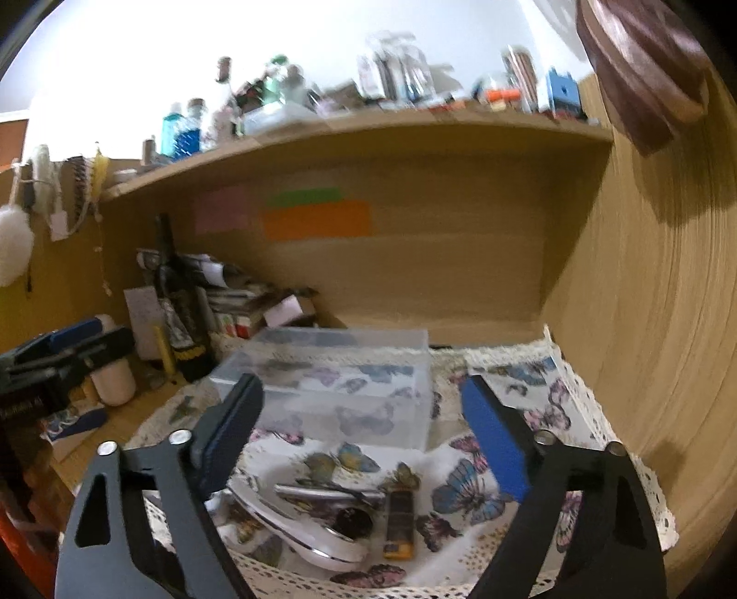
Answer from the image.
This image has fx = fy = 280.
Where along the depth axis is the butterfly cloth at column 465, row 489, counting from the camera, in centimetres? Estimated at 21.9cm.
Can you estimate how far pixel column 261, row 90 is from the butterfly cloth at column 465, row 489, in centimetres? It's about 62.0cm.
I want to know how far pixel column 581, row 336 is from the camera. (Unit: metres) It's roughly 0.303m from the lens.
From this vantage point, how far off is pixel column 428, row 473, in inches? Approximately 9.6in.
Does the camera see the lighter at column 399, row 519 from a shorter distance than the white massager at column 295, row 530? No
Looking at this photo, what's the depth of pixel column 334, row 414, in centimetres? That's 28.2cm.
